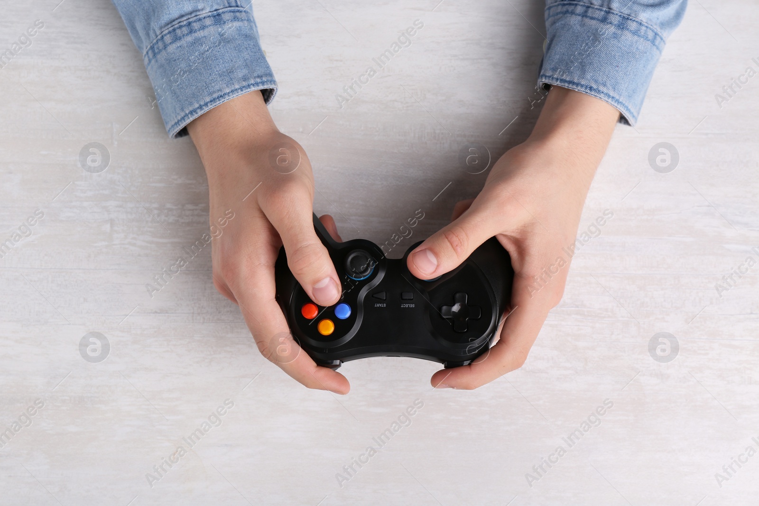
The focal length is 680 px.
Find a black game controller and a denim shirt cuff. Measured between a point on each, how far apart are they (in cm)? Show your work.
Black game controller: at (398, 306), depth ≈ 44.2 cm
Denim shirt cuff: at (206, 66), depth ≈ 45.9 cm
Gap in the image plane ≈ 20.4 cm
Depth gap = 45.9 - 44.2 = 1.7 cm
Distance = sqrt(gap in the image plane^2 + depth gap^2) = sqrt(20.4^2 + 1.7^2) = 20.5 cm
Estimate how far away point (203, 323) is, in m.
0.50
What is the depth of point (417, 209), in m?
0.51
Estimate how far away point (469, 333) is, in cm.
43.8
